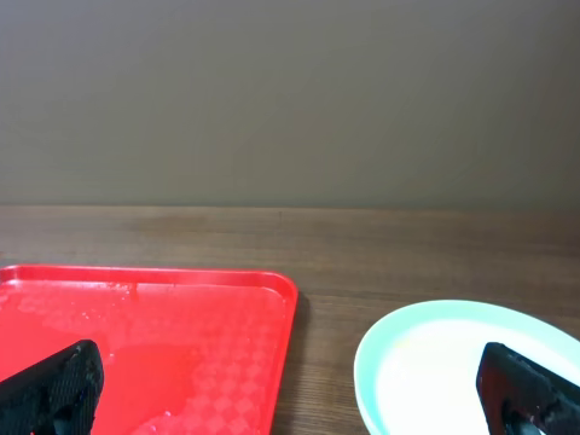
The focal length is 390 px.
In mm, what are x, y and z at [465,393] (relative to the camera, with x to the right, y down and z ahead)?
(134, 134, 296)

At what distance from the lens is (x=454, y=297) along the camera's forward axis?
0.410m

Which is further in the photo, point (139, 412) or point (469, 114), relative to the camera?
point (469, 114)

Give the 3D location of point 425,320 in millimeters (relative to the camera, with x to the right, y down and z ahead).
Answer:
(122, 93, 351)

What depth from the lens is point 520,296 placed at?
1.329 ft

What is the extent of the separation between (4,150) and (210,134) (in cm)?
40.4

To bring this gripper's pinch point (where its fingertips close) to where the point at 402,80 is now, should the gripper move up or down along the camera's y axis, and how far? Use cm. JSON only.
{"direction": "up", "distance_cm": 22.6}

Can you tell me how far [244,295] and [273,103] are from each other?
0.302 m

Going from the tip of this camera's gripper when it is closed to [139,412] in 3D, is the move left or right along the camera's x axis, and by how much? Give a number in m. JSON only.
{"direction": "left", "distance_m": 0.117}

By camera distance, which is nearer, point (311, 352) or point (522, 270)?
point (311, 352)

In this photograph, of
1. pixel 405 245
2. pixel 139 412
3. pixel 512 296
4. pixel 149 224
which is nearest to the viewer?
pixel 139 412

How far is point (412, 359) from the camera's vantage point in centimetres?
32.6

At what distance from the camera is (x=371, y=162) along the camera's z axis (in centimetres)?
60.2

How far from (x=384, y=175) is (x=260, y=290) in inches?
11.34

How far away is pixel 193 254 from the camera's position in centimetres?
53.0

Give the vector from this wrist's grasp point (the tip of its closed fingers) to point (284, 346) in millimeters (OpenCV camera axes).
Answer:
(-4, 78, 249)

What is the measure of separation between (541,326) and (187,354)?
307mm

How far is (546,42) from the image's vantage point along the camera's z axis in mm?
498

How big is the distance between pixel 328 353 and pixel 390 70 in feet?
1.289

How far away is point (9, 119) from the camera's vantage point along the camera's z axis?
2.232 feet

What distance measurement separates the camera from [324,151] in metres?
0.608

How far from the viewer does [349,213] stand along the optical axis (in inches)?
24.22

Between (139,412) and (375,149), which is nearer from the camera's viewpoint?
(139,412)

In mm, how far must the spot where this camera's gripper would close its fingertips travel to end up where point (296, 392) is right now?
244

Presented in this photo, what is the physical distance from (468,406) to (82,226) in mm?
600

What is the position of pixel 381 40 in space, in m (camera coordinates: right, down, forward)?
(0.124, -0.240, 0.528)

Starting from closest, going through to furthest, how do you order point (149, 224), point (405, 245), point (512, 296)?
point (512, 296) → point (405, 245) → point (149, 224)
